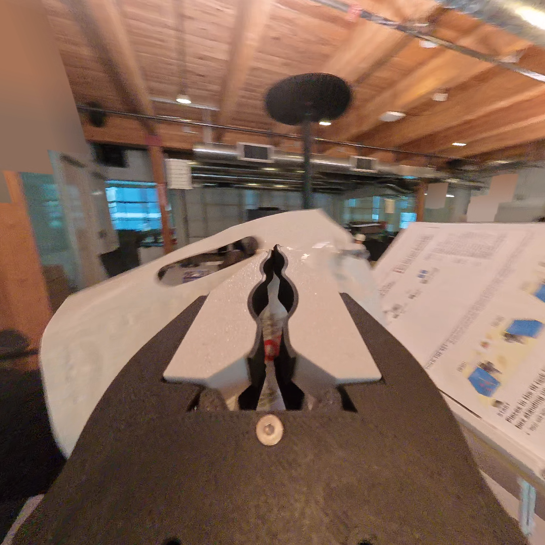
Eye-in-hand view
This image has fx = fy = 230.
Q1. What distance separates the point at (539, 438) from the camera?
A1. Around 20.4 cm

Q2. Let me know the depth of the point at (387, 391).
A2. Around 6.1 cm

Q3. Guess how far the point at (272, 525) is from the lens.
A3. Around 3.8 cm

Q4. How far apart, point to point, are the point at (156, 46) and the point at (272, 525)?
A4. Around 422.1 cm

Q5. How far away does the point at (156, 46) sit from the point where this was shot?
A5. Around 282.5 cm

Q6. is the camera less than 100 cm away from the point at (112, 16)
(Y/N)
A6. N

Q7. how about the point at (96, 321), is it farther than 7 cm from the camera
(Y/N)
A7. Y

